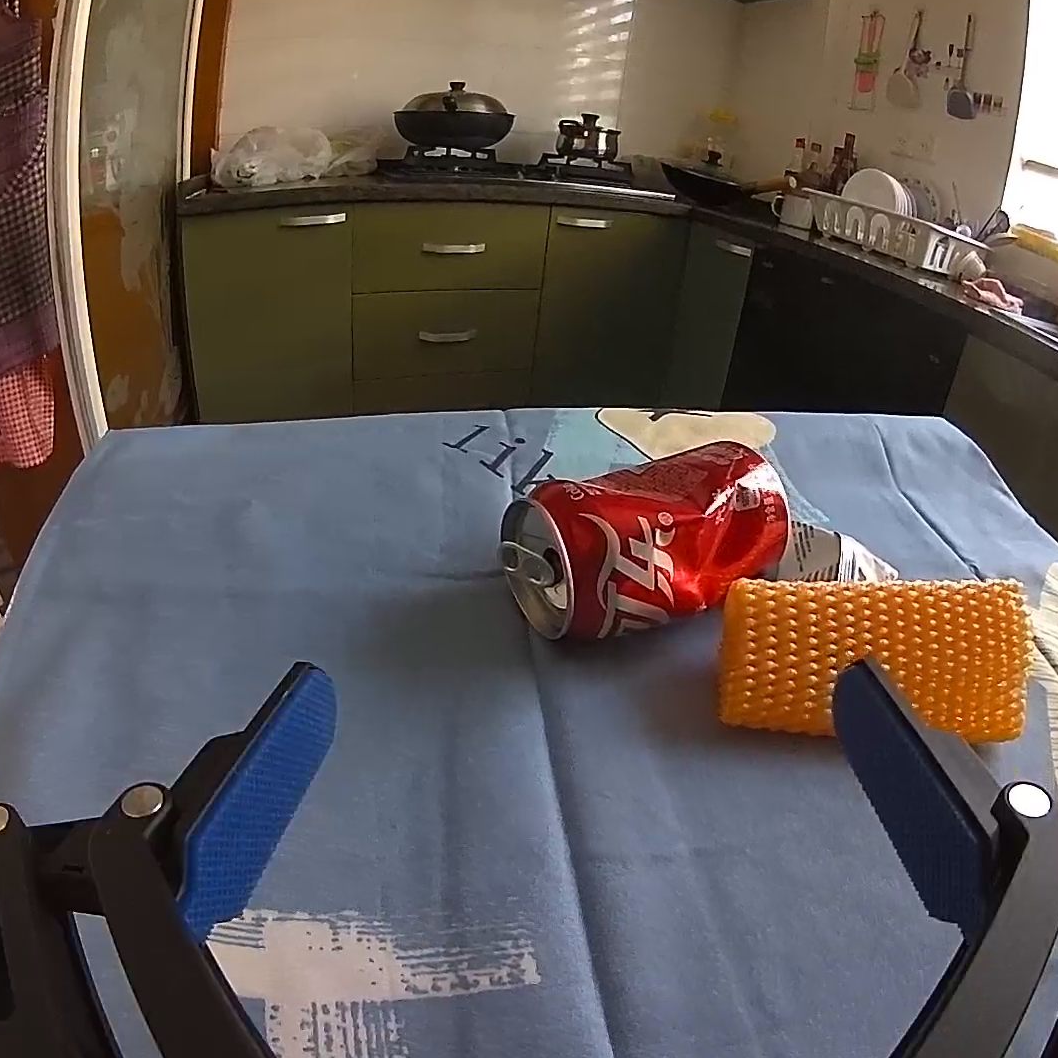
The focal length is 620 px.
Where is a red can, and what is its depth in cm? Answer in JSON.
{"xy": [629, 549], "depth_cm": 21.2}
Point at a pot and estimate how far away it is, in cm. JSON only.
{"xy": [462, 120], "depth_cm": 130.5}
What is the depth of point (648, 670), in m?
0.232
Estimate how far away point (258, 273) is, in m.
1.176
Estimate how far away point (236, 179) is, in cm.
117.9
